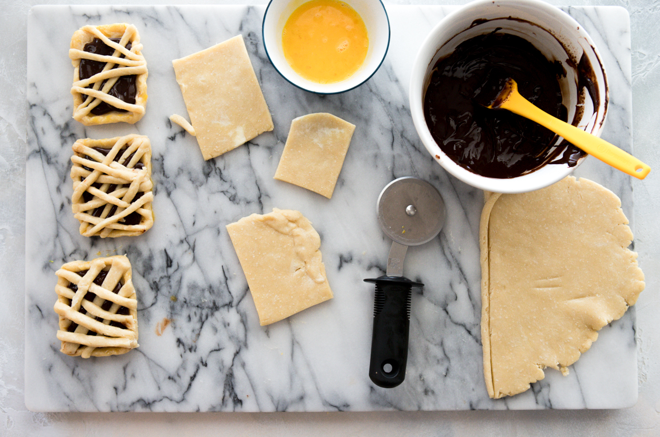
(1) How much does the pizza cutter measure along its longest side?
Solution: About 218 mm.
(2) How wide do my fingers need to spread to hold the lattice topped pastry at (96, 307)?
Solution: About 85 mm.
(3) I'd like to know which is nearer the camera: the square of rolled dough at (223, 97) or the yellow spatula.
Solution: The yellow spatula.
